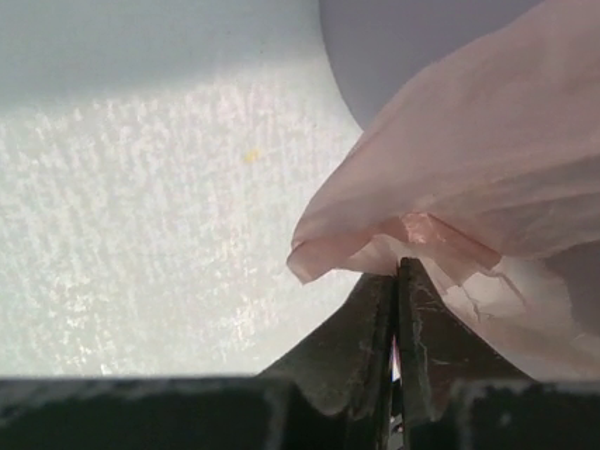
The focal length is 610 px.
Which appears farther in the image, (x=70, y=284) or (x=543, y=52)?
(x=70, y=284)

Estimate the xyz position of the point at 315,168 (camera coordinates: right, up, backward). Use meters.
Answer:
(0.006, 0.019, -0.201)

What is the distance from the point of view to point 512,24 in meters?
0.11

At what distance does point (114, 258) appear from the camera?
0.18 meters

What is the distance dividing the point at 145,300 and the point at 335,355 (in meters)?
0.12

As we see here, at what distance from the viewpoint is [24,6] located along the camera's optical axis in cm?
13.2

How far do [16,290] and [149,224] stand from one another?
0.119 ft

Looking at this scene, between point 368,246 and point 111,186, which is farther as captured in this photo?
point 111,186

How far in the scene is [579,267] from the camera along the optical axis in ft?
0.38

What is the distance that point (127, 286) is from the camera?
0.19 meters

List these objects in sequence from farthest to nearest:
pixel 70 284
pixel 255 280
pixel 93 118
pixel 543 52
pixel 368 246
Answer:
pixel 255 280, pixel 70 284, pixel 93 118, pixel 368 246, pixel 543 52

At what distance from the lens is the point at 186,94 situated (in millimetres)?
162

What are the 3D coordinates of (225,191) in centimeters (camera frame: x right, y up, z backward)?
(-2.1, 1.0, -18.7)

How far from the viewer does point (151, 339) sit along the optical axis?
0.676 feet

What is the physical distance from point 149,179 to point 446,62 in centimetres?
8.6

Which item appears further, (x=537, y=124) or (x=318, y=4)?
(x=318, y=4)

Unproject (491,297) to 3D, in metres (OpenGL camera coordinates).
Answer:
(0.044, -0.016, -0.133)

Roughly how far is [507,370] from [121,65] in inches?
4.51

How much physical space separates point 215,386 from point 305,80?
153 mm

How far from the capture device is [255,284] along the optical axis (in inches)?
8.56

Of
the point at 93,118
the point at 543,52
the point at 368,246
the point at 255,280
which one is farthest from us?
the point at 255,280

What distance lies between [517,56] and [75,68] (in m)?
0.10

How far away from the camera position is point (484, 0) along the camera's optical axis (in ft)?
0.38
